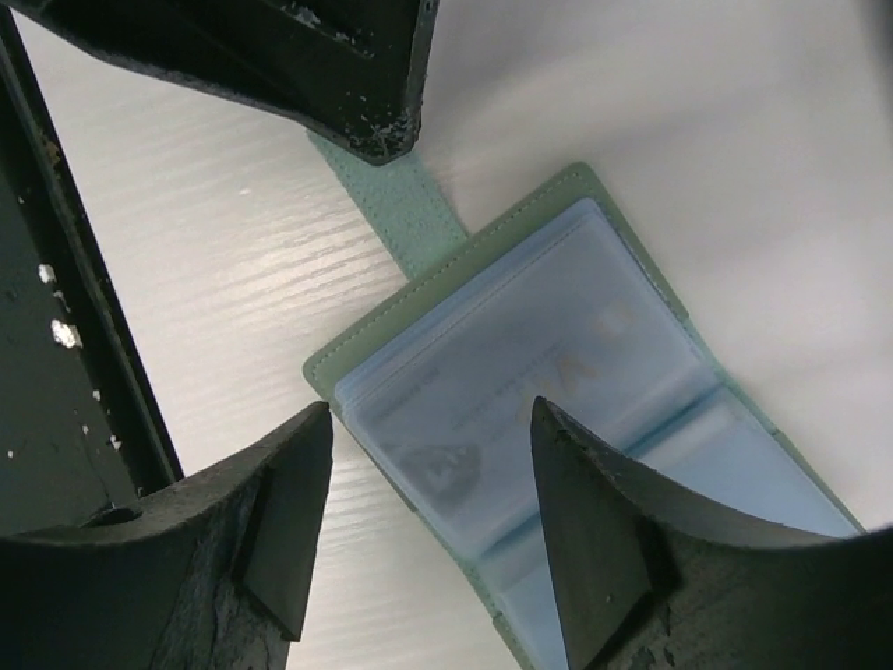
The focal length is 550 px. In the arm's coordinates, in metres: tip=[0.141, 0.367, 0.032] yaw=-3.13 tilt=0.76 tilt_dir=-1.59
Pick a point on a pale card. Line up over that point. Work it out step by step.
Pale card: pixel (516, 377)
Going straight down, the gripper lands at: (432, 403)
Error right in the picture ≈ 0.024 m
Error up in the picture ≈ 0.008 m
Picture right, in the arm's axes = (cos(yaw), sin(yaw)) = (cos(-3.13), sin(-3.13)) = (-1.000, -0.012)
Picture up, in the arm's axes = (-sin(yaw), cos(yaw)) = (0.012, -1.000)
Move = error right × picture right + error up × picture up = 0.024 × (-1.000, -0.012) + 0.008 × (0.012, -1.000) = (-0.024, -0.008) m
New position = tip + move = (0.141, 0.367) + (-0.024, -0.008) = (0.117, 0.359) m
Distance to move = √((-0.024)² + (-0.008)²) = 0.025 m
Lined up before the move (within 0.02 m)? 0.025 ≥ 0.02, so no
